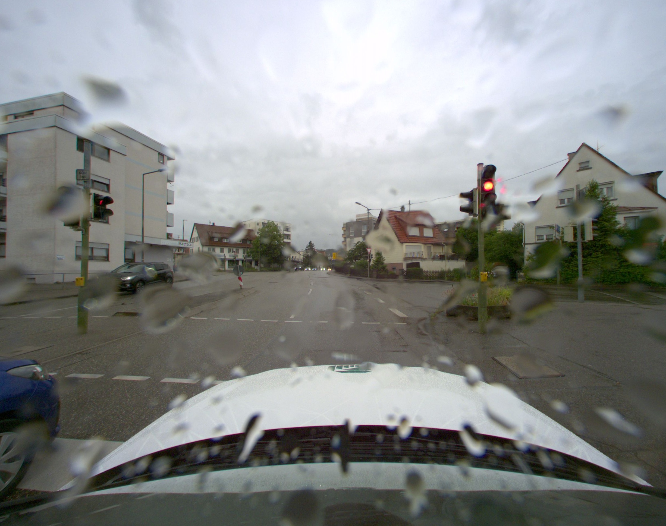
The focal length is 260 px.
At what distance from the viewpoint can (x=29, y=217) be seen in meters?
21.8

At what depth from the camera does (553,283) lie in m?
19.0

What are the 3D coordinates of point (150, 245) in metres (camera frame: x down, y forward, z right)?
(-1.97, 30.47, -20.28)

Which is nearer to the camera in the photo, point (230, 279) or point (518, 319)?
point (518, 319)

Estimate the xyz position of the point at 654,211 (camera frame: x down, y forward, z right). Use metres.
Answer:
(-3.57, 17.39, 22.58)

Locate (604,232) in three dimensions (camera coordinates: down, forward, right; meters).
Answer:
(-2.07, 17.23, 18.68)

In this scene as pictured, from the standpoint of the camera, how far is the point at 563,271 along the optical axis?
61.0 feet

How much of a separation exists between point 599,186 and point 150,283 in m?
30.3

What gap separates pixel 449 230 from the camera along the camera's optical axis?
176 ft

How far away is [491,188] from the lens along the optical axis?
5154 mm

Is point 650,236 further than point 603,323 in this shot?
Yes

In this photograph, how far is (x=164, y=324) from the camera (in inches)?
270

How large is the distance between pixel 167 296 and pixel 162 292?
97.1 inches

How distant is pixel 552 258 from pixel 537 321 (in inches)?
706

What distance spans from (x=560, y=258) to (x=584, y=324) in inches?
704

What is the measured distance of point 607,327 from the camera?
5151 millimetres

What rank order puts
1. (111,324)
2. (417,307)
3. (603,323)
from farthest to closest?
(417,307) → (111,324) → (603,323)

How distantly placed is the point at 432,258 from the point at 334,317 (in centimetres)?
2939

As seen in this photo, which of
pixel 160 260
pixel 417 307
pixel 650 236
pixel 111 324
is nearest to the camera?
pixel 111 324

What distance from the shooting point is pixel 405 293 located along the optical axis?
45.4 ft

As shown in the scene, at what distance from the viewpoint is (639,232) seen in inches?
625

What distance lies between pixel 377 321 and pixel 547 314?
14.8 feet

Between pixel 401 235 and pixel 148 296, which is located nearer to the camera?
pixel 148 296
